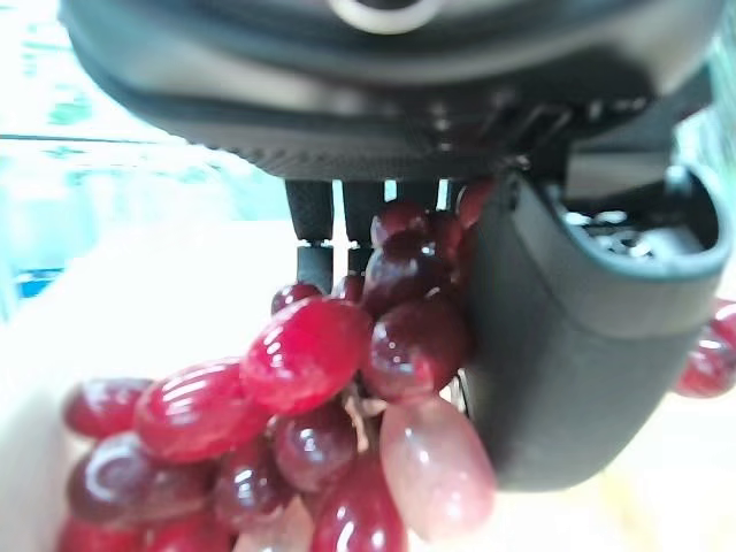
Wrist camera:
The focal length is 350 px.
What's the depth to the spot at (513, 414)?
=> approximately 68 millimeters
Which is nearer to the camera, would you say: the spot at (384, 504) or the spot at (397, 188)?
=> the spot at (384, 504)
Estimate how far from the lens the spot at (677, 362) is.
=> approximately 59 millimeters
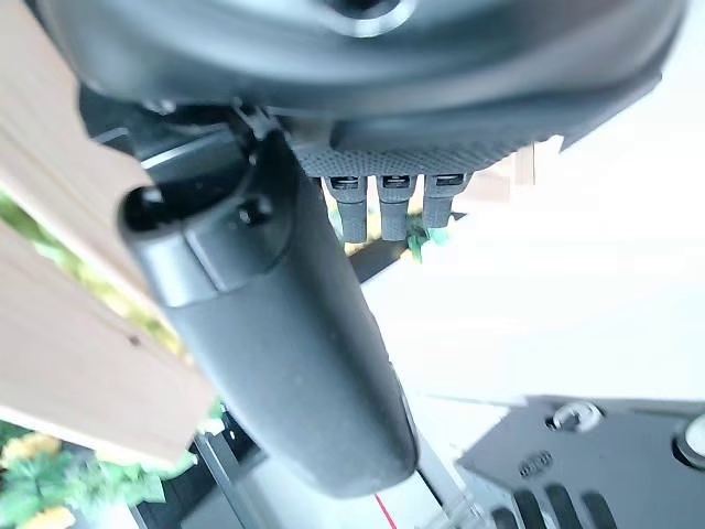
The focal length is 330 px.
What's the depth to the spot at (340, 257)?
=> approximately 73 millimeters
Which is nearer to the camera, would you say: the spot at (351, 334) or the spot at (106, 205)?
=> the spot at (351, 334)
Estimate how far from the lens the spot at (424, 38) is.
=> approximately 42 millimeters
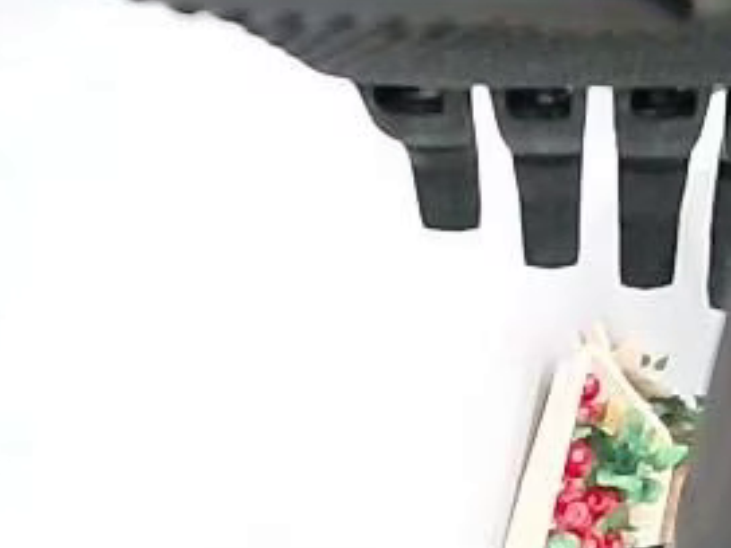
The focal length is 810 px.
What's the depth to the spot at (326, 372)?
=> approximately 878 millimeters
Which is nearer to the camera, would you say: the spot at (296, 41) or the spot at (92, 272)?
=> the spot at (296, 41)
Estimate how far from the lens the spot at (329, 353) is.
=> approximately 893 millimeters
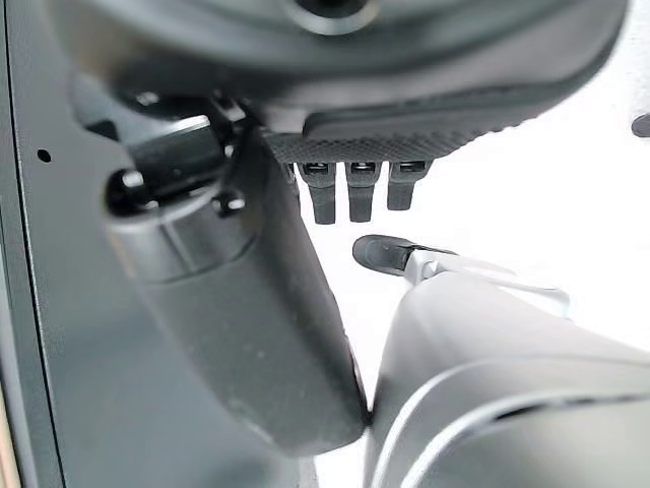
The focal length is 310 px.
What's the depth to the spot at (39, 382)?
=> approximately 235 millimeters
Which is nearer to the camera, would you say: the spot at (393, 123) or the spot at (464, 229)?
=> the spot at (393, 123)
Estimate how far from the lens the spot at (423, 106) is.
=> approximately 59 millimeters
